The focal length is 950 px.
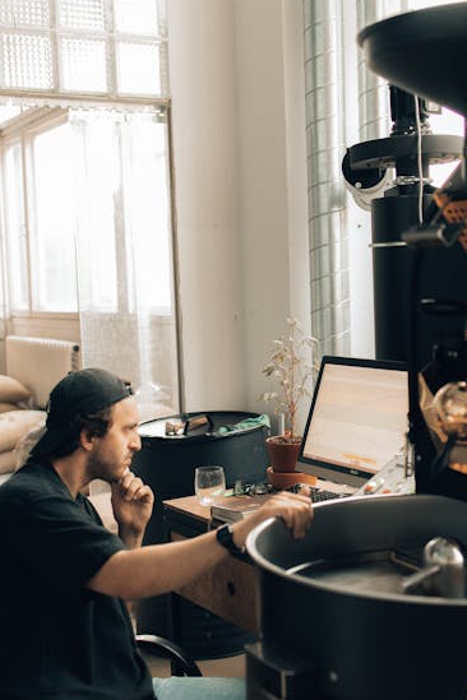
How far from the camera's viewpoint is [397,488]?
207cm

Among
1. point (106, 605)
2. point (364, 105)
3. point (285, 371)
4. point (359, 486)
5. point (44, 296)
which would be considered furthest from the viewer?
point (44, 296)

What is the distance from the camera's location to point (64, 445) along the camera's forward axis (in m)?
1.94

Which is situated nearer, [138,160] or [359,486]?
[359,486]

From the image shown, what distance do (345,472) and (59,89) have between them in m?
2.24

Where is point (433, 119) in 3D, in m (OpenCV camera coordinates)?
(0.86, -1.00, 4.10)

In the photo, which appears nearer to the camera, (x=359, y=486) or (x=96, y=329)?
(x=359, y=486)

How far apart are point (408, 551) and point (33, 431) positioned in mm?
2030

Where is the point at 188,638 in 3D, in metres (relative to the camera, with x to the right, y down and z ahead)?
(-0.16, 1.02, 3.35)

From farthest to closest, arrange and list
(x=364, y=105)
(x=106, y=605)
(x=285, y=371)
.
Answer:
(x=364, y=105)
(x=285, y=371)
(x=106, y=605)

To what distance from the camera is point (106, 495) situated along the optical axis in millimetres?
4369

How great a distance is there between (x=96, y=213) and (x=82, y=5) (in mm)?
863

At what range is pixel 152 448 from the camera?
3.44m

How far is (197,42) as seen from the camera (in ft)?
13.8

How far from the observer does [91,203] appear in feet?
13.8

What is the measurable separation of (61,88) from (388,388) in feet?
7.17

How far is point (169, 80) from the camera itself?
13.7 ft

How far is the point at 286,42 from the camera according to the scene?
398cm

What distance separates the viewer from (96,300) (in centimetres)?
427

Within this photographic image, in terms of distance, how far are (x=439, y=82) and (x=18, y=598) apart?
117cm

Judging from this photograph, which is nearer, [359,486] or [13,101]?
[359,486]

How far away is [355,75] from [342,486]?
83.8 inches

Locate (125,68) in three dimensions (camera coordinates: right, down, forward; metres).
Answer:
(-0.46, -1.20, 4.06)
